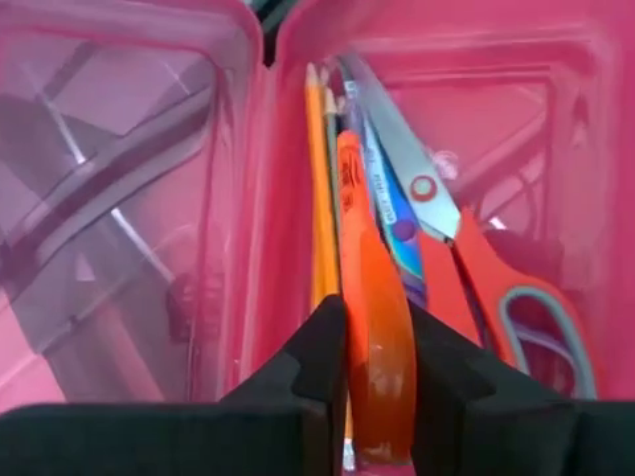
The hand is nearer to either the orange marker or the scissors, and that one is the orange marker.
